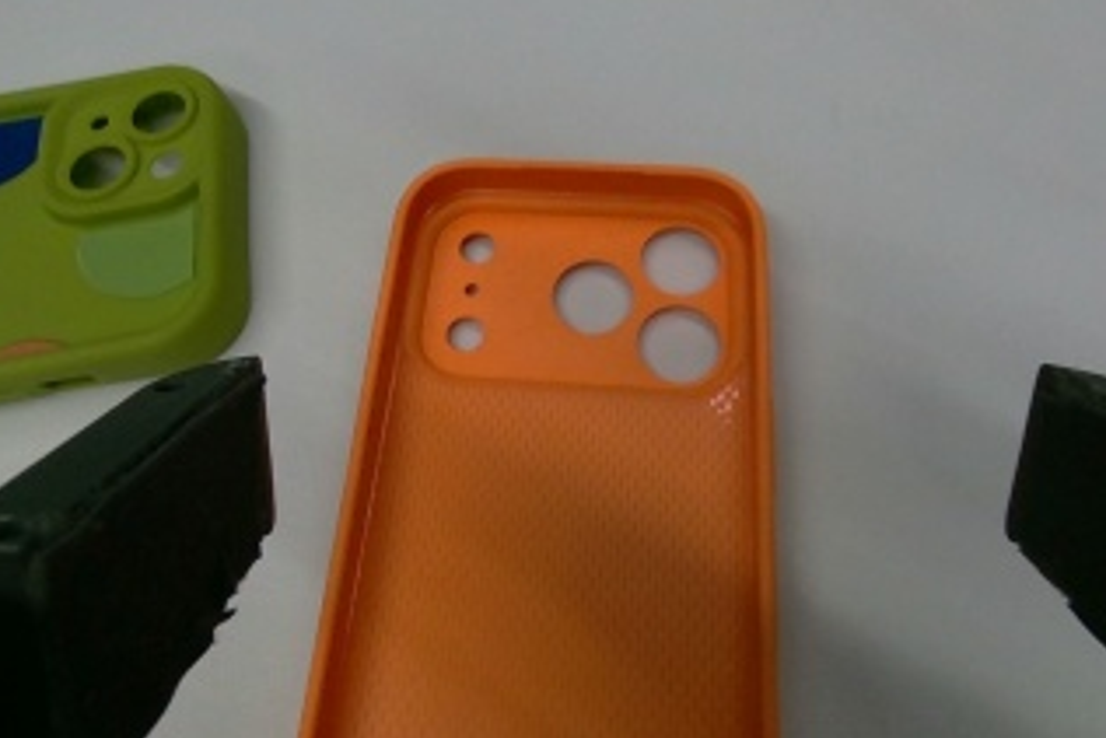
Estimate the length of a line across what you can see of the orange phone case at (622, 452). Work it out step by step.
True span ≈ 7.7 cm
Endpoints: (351, 452), (771, 452)
Span in pixels = 771 - 351 = 420 px
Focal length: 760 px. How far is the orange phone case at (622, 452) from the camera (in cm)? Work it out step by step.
Distance from the camera = focal length · true span / span in pixels = 760 · 7.7 / 420 = 13.9 cm
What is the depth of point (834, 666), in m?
0.128
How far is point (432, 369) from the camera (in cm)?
15.3
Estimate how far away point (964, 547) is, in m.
0.134
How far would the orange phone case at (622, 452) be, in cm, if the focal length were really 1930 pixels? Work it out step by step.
Distance from the camera = focal length · true span / span in pixels = 1930 · 7.7 / 420 = 35.4 cm
